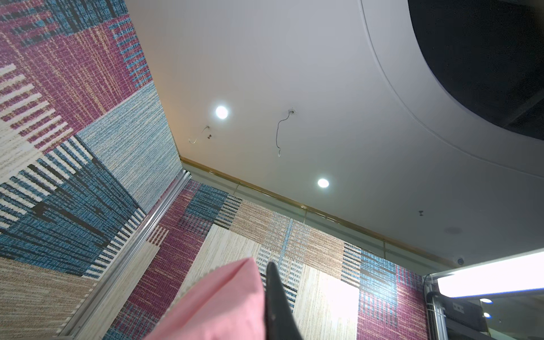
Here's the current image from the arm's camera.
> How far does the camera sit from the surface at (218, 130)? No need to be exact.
8 feet
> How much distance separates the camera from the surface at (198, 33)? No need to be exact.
5 feet
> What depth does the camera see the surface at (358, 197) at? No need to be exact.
7 feet
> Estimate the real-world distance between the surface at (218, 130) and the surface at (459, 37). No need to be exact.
7 feet
